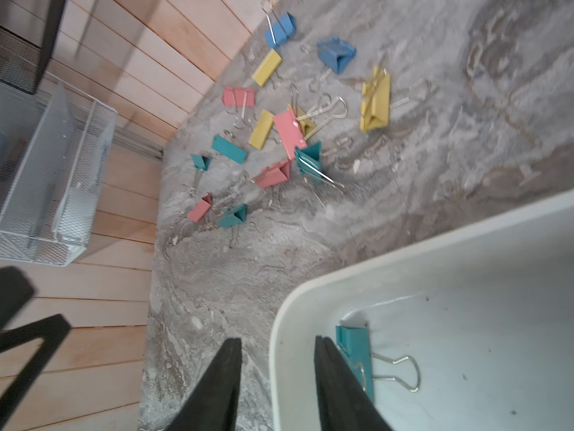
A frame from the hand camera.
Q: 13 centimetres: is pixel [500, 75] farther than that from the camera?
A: Yep.
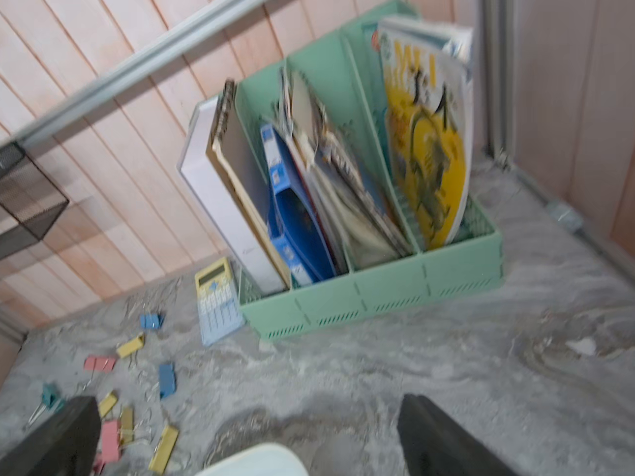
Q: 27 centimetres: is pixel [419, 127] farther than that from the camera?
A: Yep.
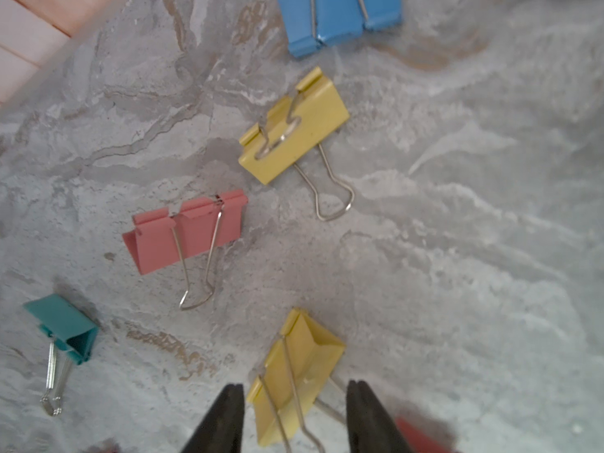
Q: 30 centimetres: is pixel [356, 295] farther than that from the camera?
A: Nope.
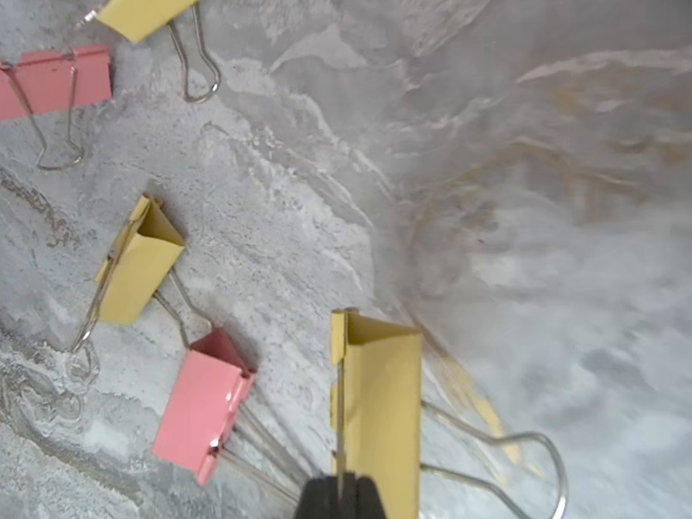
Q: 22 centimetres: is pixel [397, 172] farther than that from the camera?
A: Nope.
